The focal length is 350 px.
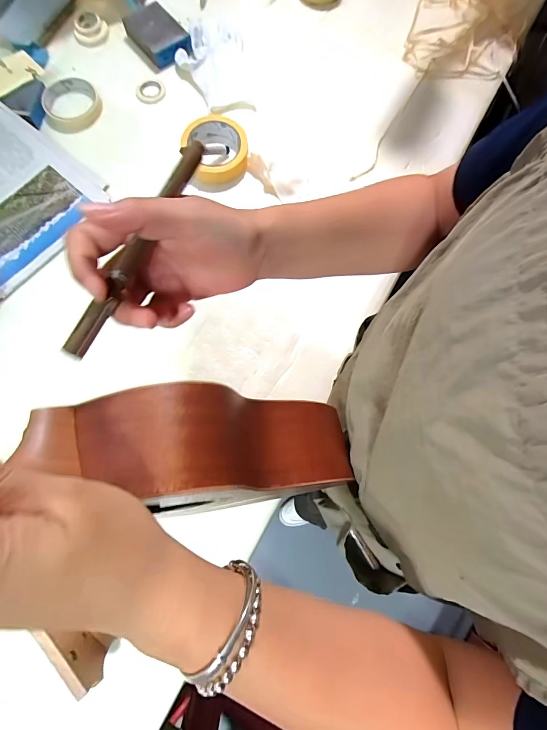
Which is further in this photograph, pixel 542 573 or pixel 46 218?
pixel 46 218

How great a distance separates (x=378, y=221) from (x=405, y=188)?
4.6cm

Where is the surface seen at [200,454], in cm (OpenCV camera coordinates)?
(-3.9, 4.8, 18.8)

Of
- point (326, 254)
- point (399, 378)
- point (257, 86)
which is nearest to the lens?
point (399, 378)

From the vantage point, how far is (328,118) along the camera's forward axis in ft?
2.055

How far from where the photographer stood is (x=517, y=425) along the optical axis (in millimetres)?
142

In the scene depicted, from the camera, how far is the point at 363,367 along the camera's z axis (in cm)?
32.8

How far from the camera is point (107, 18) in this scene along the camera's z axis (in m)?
0.633

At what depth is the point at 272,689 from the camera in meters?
0.167

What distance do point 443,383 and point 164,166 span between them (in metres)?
0.544

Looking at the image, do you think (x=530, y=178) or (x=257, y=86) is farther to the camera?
(x=257, y=86)

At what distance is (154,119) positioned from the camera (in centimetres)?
57.3

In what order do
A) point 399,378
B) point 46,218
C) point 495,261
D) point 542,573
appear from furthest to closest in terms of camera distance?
point 46,218 → point 399,378 → point 495,261 → point 542,573

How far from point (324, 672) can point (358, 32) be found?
964mm

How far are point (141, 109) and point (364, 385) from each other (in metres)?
0.584

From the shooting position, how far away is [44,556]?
12.7 centimetres

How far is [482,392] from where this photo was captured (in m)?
0.159

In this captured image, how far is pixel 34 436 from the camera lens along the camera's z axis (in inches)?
7.08

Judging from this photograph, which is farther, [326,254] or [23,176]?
[23,176]

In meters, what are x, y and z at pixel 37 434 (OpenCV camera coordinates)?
(-0.121, 0.036, 0.181)

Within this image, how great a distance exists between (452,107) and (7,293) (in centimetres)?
74.4

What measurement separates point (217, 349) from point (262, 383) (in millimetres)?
77

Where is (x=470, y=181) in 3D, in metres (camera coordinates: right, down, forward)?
(0.147, -0.137, 0.264)
